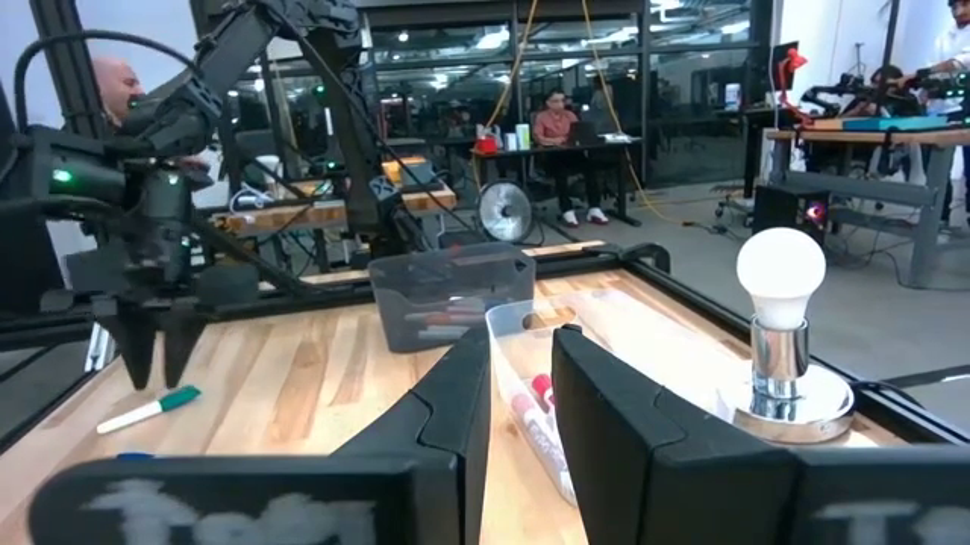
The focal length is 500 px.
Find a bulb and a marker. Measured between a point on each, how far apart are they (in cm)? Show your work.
Bulb: at (779, 256), depth ≈ 35.8 cm
Marker: at (176, 398), depth ≈ 49.8 cm
Difference across the image ≈ 54.7 cm
Depth difference = 49.8 − 35.8 = 14.0 cm
Total distance = √(difference across the image² + depth difference²) = √(54.7² + 14.0²) = 56.5 cm
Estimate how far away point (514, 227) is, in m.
3.486
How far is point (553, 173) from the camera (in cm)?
398.7
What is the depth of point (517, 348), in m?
0.558
